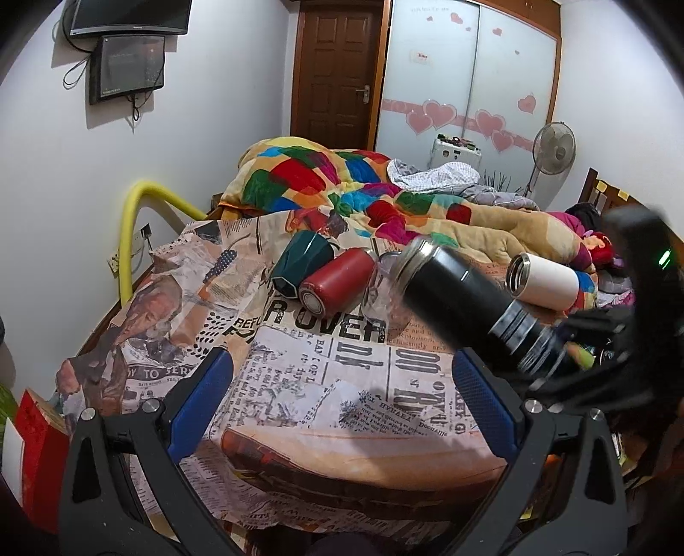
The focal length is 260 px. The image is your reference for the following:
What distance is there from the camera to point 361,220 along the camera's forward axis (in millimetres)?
794

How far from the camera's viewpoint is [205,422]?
7.8 cm

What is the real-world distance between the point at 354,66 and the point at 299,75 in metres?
0.587

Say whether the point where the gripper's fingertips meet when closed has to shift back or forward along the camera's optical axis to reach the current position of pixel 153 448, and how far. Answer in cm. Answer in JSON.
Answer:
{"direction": "back", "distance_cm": 8.4}

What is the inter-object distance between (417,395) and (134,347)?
0.438 meters

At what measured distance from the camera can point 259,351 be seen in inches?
12.19

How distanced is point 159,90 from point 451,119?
2.073 m

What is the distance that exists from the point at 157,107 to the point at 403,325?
1.450 m

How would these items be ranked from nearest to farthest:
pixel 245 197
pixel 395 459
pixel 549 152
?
1. pixel 395 459
2. pixel 245 197
3. pixel 549 152

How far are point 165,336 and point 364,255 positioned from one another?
35.7cm

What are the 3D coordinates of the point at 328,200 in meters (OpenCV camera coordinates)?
(-0.043, -0.225, 0.768)

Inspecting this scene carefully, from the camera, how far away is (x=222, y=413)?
24.4 centimetres

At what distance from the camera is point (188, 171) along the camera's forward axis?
51.32 inches

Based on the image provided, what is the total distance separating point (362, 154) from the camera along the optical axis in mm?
1108

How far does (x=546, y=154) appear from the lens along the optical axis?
4.184 ft

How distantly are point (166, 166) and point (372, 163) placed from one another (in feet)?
3.544

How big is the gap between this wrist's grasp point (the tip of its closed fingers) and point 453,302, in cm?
8.1

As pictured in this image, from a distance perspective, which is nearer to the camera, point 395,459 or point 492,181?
point 395,459

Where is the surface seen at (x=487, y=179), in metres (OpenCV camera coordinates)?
(1.282, -0.851, 1.965)

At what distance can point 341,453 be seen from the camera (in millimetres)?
222

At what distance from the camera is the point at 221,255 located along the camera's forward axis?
64.0 centimetres

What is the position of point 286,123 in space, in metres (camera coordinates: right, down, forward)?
(-0.628, -1.704, 2.550)

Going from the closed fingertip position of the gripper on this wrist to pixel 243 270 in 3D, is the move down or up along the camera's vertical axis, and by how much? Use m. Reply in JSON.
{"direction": "up", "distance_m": 0.048}

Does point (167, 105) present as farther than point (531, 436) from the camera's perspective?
Yes

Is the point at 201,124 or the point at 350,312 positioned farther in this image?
the point at 201,124

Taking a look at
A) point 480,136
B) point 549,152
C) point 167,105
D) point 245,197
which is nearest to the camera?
point 245,197

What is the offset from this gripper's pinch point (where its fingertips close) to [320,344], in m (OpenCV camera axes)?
(-0.028, 0.053, 0.195)
